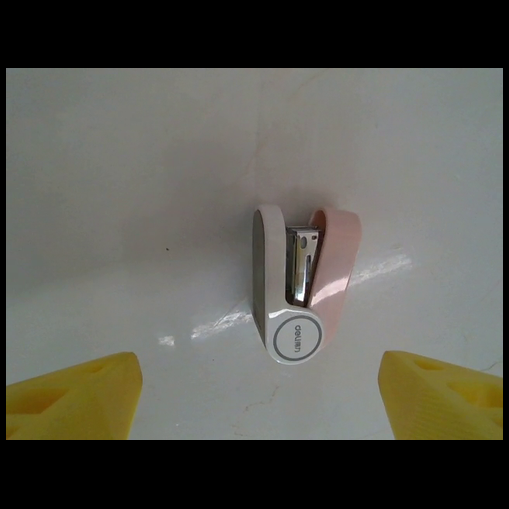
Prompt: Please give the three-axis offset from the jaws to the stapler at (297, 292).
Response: Right: 0.6 in, up: 0.1 in and forward: 1.4 in

